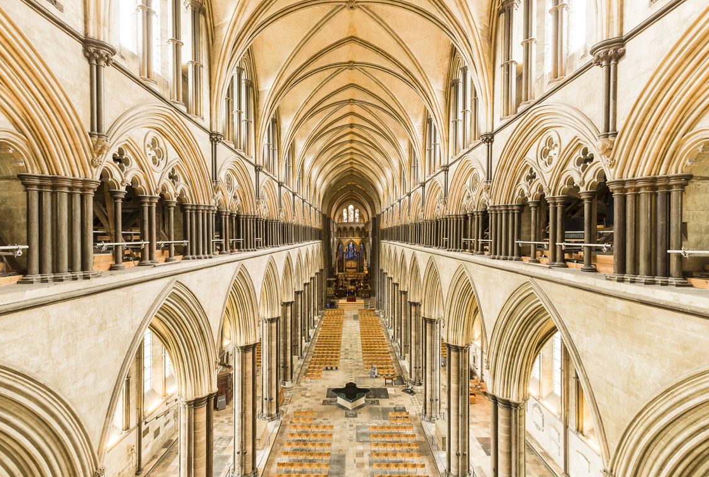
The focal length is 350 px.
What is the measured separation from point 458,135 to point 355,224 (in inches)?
1687

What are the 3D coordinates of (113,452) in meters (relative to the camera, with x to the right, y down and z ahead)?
(-6.84, 6.06, 9.82)

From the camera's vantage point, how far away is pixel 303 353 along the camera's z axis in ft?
77.7

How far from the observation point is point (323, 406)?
52.8ft

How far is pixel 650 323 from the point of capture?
4.04 metres

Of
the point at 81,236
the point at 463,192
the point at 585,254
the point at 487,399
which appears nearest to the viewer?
the point at 81,236

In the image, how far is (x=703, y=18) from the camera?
3596mm

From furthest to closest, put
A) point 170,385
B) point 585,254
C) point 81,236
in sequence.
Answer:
point 170,385 → point 585,254 → point 81,236

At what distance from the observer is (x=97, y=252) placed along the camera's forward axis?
663 centimetres

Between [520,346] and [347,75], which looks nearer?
[520,346]

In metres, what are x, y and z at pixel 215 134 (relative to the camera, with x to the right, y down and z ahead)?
(-3.67, -2.75, 9.09)

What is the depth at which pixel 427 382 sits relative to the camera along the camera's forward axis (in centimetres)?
1499

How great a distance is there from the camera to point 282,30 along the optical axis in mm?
12766

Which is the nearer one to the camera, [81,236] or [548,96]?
[81,236]

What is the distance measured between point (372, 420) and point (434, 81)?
14.0m

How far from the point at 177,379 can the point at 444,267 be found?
9.05 m

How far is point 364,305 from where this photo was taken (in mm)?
39581

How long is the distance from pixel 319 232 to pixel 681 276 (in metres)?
33.5

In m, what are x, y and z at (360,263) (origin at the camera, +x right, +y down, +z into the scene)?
(0.87, 3.80, 53.45)

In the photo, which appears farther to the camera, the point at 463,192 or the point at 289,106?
the point at 289,106

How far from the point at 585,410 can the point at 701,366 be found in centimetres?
931

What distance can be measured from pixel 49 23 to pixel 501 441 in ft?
35.4

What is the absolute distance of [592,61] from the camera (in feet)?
16.4
